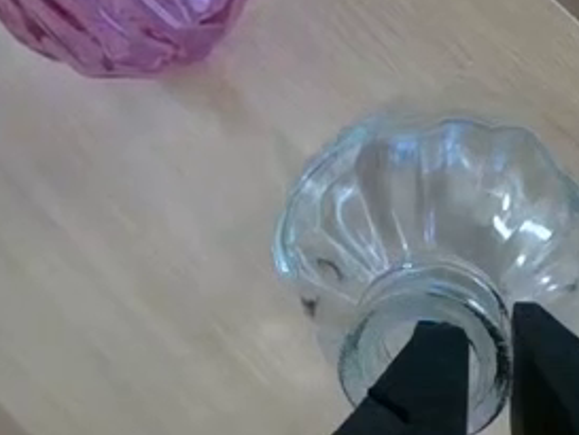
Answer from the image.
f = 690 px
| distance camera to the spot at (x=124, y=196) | 21 cm |
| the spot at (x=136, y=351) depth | 21 cm |
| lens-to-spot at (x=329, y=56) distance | 19 cm |
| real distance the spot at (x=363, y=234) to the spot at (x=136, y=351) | 9 cm |
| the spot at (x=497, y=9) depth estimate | 18 cm |
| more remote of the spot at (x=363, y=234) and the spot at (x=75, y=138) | the spot at (x=75, y=138) |
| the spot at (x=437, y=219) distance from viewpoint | 14 cm |
